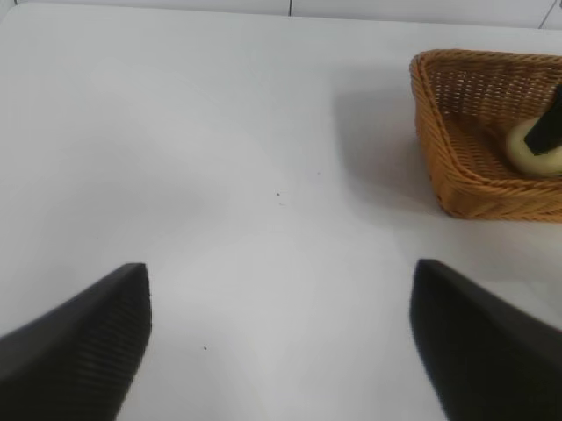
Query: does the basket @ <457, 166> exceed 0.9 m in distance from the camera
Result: No.
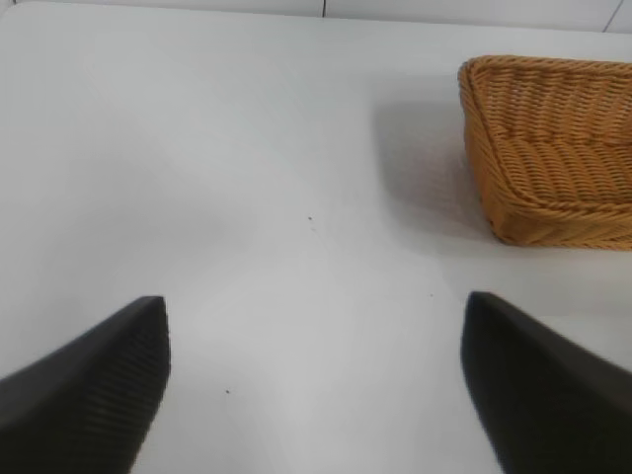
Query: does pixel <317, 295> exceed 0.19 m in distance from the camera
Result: Yes.
